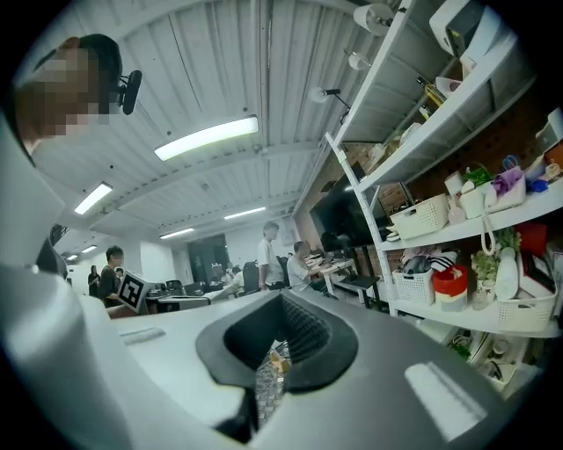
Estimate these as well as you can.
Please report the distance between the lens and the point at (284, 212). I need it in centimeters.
around 465.5 cm
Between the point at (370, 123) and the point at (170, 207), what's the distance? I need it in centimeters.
around 398.2 cm
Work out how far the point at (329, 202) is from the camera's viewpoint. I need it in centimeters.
around 153.3 cm
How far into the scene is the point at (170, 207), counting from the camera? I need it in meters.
around 2.719 m
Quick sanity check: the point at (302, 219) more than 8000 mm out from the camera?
nope
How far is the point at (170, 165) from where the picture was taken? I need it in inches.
around 64.9 in
